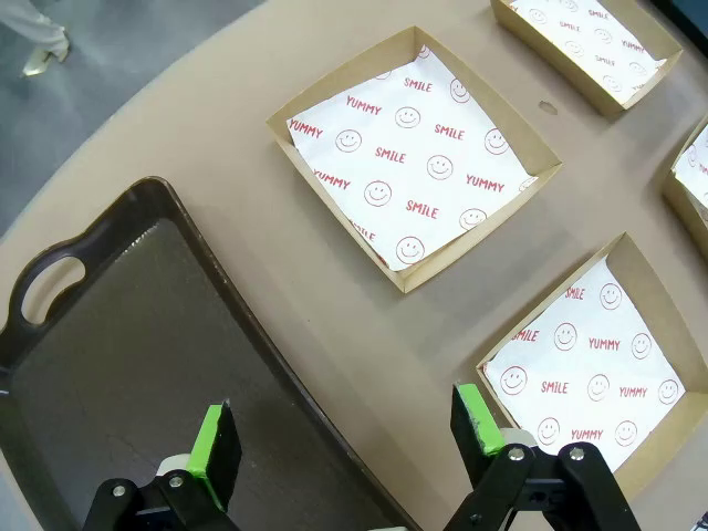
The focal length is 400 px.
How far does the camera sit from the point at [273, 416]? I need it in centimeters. 24.0 centimeters
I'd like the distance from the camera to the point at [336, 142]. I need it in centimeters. 27.0 centimeters
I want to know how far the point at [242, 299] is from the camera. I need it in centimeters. 24.5 centimeters
